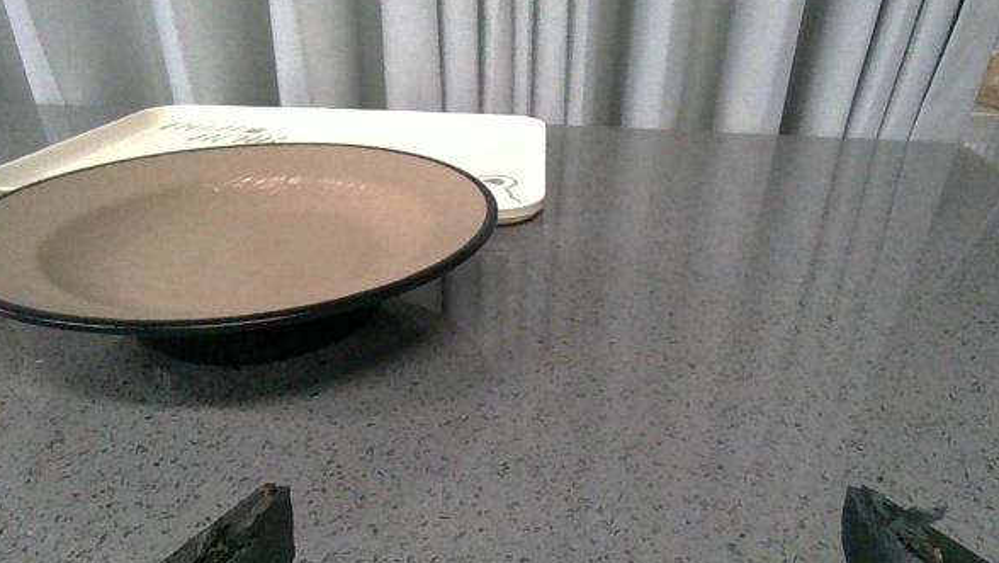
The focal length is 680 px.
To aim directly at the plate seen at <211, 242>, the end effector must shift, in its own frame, down.
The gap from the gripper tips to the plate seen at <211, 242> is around 28 centimeters.
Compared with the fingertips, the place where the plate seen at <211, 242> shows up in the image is higher.
